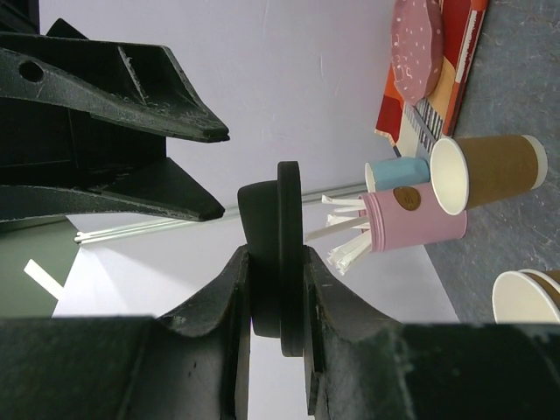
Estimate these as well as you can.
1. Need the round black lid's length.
61 millimetres.
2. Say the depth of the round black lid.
123 millimetres.
